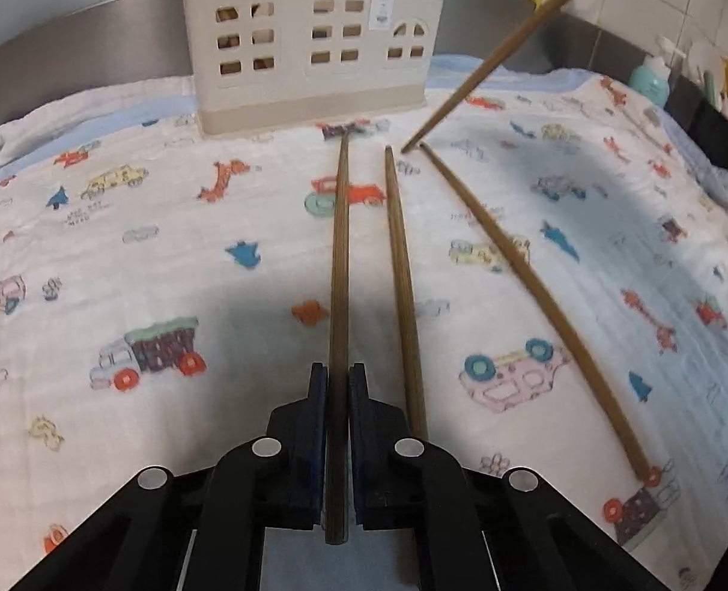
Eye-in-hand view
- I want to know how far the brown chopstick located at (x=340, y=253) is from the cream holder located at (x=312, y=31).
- About 6.1 inches
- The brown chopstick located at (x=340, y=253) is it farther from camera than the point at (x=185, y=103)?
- No
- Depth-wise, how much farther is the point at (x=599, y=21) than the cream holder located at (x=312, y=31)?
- About 8.9 inches
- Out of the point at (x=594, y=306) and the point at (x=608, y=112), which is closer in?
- The point at (x=594, y=306)
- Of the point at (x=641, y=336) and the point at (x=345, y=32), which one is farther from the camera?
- The point at (x=345, y=32)
